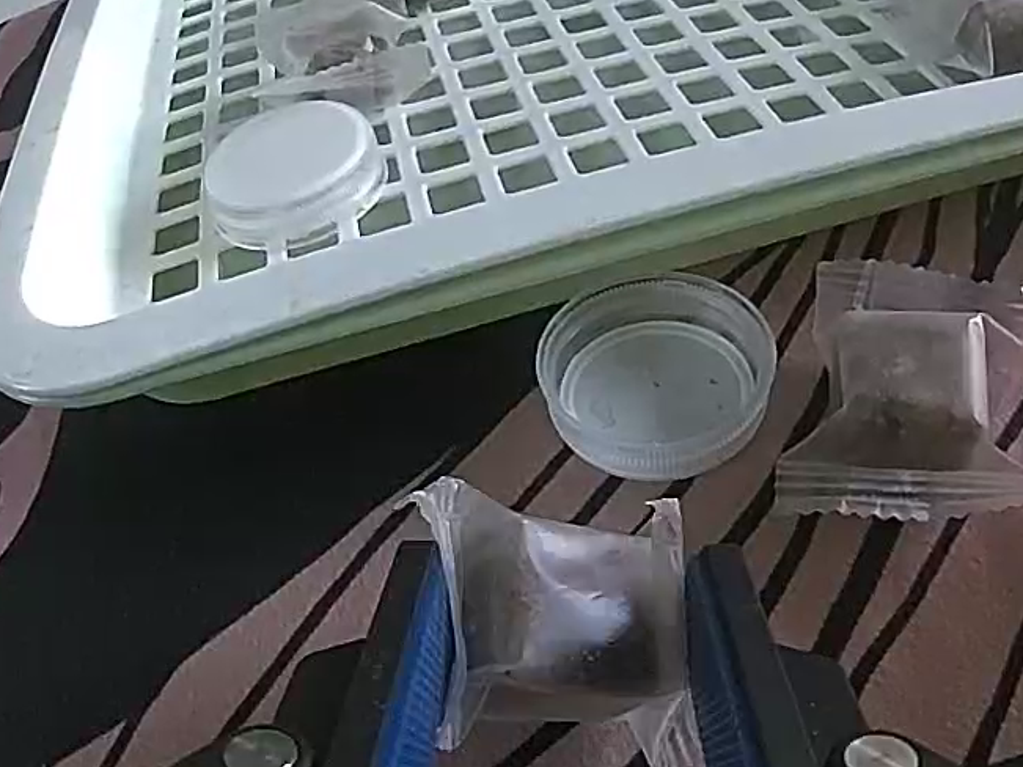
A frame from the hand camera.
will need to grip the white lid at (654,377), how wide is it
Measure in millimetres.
About 41 mm.
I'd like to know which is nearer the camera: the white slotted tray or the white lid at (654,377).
The white lid.
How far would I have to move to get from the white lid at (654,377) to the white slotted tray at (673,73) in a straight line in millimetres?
About 90 mm.
